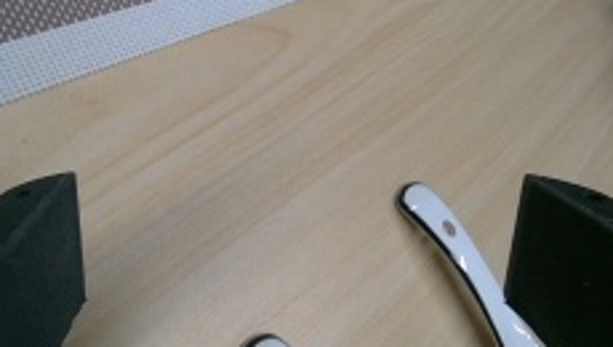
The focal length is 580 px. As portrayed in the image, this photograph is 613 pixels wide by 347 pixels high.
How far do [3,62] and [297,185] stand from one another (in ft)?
0.31

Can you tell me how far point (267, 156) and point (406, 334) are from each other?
0.253 ft

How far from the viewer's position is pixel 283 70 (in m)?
0.20

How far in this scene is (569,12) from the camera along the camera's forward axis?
38.6cm

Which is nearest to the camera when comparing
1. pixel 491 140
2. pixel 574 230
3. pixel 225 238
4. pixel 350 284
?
pixel 574 230

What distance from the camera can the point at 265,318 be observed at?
0.17 m

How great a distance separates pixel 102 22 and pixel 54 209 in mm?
102

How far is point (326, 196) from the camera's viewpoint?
0.640ft

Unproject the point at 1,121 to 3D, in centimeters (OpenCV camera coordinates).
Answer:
(-7.3, -1.3, 13.2)

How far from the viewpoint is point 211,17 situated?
0.608ft

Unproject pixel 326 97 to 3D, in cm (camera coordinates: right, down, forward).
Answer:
(0.7, -2.7, 21.0)

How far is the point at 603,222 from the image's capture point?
0.09 metres

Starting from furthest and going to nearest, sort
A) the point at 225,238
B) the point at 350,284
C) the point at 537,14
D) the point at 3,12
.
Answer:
1. the point at 537,14
2. the point at 350,284
3. the point at 225,238
4. the point at 3,12

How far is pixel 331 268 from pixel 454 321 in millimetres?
60

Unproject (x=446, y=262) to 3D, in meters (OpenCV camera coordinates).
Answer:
(0.052, 0.034, 0.226)

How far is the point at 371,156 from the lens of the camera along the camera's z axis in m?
0.22

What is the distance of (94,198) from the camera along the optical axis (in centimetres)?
14.2

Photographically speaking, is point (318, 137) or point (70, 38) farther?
point (318, 137)

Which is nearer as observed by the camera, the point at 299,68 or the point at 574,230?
the point at 574,230

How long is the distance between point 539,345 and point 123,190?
6.52 inches

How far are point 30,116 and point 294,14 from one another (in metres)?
0.11

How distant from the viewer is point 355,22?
23.5 cm

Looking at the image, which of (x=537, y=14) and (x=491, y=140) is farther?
(x=537, y=14)
